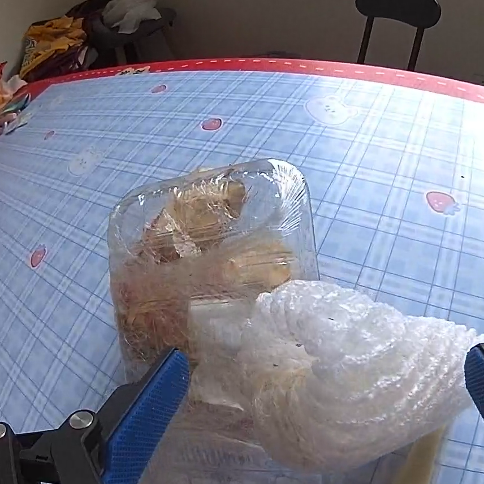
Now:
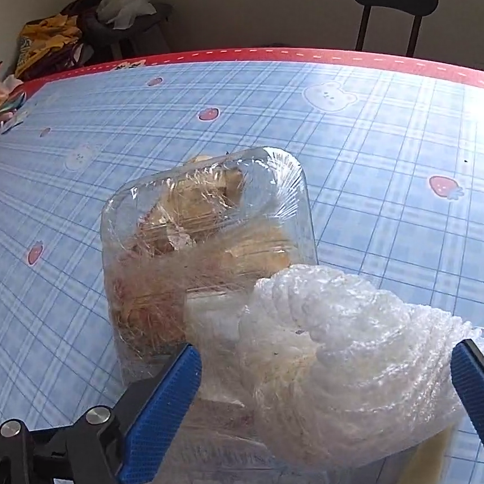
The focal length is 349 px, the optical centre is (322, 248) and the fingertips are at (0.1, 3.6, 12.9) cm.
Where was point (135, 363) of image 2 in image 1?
[139, 365]
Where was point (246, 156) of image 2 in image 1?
[251, 168]
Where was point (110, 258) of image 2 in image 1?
[116, 263]
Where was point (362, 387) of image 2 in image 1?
[353, 400]
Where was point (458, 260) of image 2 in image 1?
[453, 275]
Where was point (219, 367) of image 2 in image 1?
[219, 372]
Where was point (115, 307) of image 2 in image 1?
[120, 310]
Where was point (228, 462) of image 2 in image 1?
[226, 463]
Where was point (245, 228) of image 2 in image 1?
[248, 239]
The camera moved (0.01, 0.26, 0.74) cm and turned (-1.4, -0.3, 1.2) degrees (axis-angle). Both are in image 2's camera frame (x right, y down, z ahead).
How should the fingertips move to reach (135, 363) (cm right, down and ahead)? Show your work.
Same point in image 1: (139, 365)
Lens distortion: large, but it has little effect on this depth
Without the rotation = (139, 365) rotated by (1.4, 0.3, -1.2) degrees = (145, 359)
Shift in x = 145 - 135 = 10 px
Pixels from centre = 145 - 322 = -177 px
Depth = (focal length * move right - pixels from centre * move ahead) / shift = (349 * 0.01 - (-177) * 0.74) / 10 = (3.49 - (-130.98)) / 10 = 134.47 / 10 = 13.4 cm
Right of the camera ≈ -8.4 cm
Down from the camera ≈ 5.1 cm
Offset = (right, down, depth) - fingertips = (-8.4, 5.1, 13.4) - (0.1, 3.6, 12.9) = (-8.5, 1.5, 0.5) cm
Between the fingers? no
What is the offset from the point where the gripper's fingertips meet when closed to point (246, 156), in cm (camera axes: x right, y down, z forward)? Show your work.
Same point in image 1: (251, 168)
Lens distortion: small
Without the rotation = (251, 168) rotated by (1.4, 0.3, -1.2) degrees = (251, 161)
Shift in x = 251 - 246 = 5 px, too small to triangulate
Estimated depth ≈ 14.5 cm
Right of the camera ≈ -3.3 cm
Down from the camera ≈ -4.0 cm
Offset = (right, down, depth) - fingertips = (-3.3, -4.0, 14.5) - (0.1, 3.6, 12.9) = (-3.4, -7.6, 1.6) cm
Between the fingers? no
